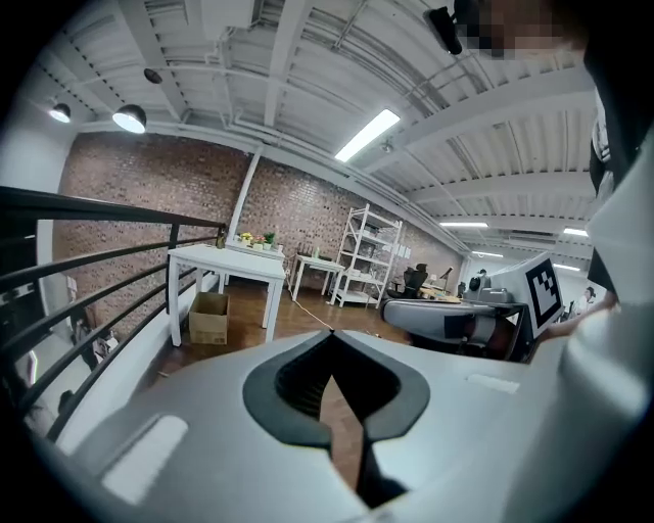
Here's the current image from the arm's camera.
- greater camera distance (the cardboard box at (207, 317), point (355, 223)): point (355, 223)
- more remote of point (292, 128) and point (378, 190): point (378, 190)
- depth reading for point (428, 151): 1.9 m
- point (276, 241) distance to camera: 2.7 m
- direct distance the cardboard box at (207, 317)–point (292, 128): 3.1 m
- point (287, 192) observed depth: 2.7 m
